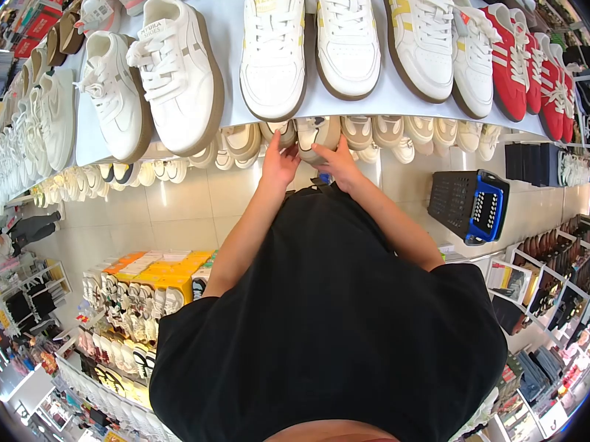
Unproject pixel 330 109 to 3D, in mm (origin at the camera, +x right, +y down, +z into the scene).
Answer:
(47, -141, 265)

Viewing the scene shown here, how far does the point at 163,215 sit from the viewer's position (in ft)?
5.203

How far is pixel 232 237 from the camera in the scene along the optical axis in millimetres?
461

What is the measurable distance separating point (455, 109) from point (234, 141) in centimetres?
48.7

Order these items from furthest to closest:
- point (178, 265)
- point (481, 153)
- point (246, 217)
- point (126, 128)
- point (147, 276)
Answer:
point (178, 265) → point (147, 276) → point (481, 153) → point (246, 217) → point (126, 128)

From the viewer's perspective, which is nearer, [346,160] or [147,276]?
[346,160]

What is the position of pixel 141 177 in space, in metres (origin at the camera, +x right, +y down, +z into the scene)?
(-0.745, -0.203, 0.914)

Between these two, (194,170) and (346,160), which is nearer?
(346,160)

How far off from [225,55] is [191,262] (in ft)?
4.538

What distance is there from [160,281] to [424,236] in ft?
4.408

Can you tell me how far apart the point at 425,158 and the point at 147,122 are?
1.661m

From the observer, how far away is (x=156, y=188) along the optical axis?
152.6cm

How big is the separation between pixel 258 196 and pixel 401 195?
1.275 metres

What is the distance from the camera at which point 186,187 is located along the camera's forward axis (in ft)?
4.879

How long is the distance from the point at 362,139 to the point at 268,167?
0.808 ft

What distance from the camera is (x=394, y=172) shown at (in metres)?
1.403

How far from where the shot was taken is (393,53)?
0.760ft

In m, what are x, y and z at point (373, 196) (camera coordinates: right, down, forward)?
(0.163, -0.049, 0.452)

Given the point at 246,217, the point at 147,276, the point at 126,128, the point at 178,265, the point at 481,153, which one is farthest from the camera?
the point at 178,265

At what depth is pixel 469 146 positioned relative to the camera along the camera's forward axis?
0.531 meters

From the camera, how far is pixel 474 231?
2.819 feet

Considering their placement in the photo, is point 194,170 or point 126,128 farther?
point 194,170

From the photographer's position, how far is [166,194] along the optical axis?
152.4 centimetres
